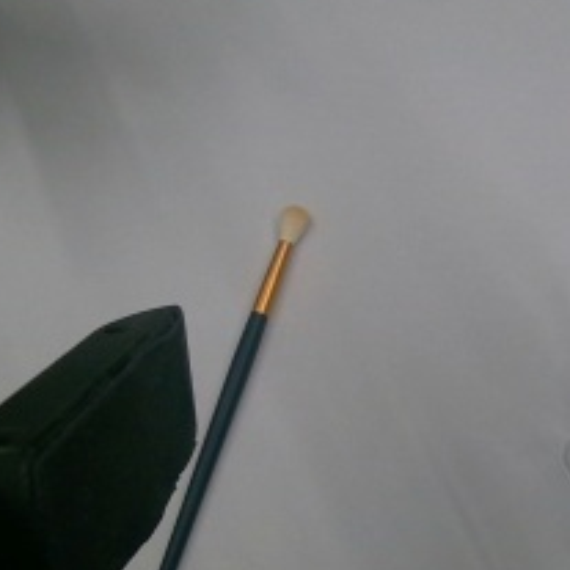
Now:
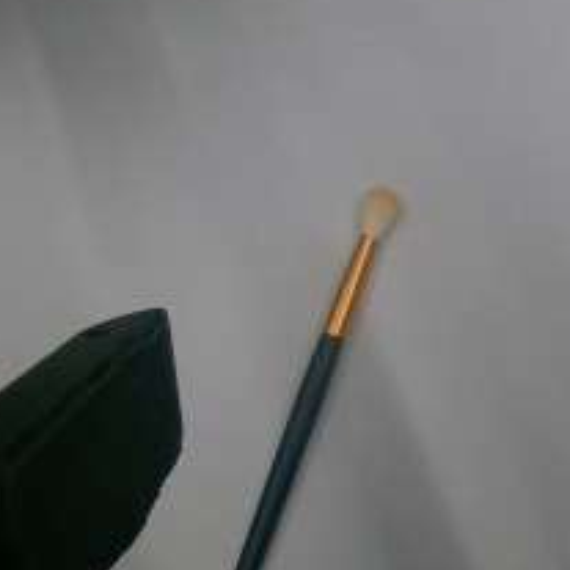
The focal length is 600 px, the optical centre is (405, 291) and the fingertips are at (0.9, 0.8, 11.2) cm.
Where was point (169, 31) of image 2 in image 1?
[125, 97]
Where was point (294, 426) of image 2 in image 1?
[231, 382]
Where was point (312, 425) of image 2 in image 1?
[245, 380]
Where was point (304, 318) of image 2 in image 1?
[235, 303]
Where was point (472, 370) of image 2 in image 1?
[368, 334]
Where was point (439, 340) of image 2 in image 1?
[342, 313]
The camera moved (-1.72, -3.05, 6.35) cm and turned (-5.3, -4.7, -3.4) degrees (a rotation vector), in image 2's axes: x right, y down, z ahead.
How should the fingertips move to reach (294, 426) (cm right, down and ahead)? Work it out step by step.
Match in image 1: (231, 382)
Lens distortion: small
With the camera's turn undone = (231, 382) rotated by (5.3, 4.7, 3.4) degrees = (281, 316)
Shift in y = 316 − 426 = -110 px
Pixels from centre = 316 − 291 = 25 px
Depth = (focal length × move down − pixels from centre × move ahead) ÷ shift = (600 × (-3.05) − 25 × 6.35) ÷ (-110) = (-1830 − 158.75) ÷ (-110) = -1988.75 ÷ (-110) = 18.1 cm
Right of the camera = (x − centre x) × depth ÷ focal length = (294 − 405) × 18.1 ÷ 600 = -3.3 cm
Down from the camera = (y − centre y) × depth ÷ focal length = (426 − 291) × 18.1 ÷ 600 = 4.1 cm
From the fingertips = (right, down, depth) − fingertips = (-3.3, 4.1, 18.1) − (0.9, 0.8, 11.2) = (-4.2, 3.3, 6.9) cm
If I closed now, would that point be between the fingertips? no
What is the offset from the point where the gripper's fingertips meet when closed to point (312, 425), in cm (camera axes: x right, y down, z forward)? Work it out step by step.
Match in image 1: (245, 380)
Lens distortion: small
With the camera's turn undone = (245, 380) rotated by (5.3, 4.7, 3.4) degrees = (295, 315)
Shift in y = 315 − 425 = -110 px
Pixels from centre = 315 − 291 = 24 px
Depth = (focal length × move down − pixels from centre × move ahead) ÷ shift = (600 × (-3.05) − 24 × 6.35) ÷ (-110) = (-1830 − 152.4) ÷ (-110) = -1982.4 ÷ (-110) = 18.0 cm
Right of the camera = (x − centre x) × depth ÷ focal length = (312 − 405) × 18.0 ÷ 600 = -2.8 cm
Down from the camera = (y − centre y) × depth ÷ focal length = (425 − 291) × 18.0 ÷ 600 = 4.0 cm
From the fingertips = (right, down, depth) − fingertips = (-2.8, 4.0, 18.0) − (0.9, 0.8, 11.2) = (-3.7, 3.2, 6.8) cm
If I closed now, would that point be between the fingertips? no
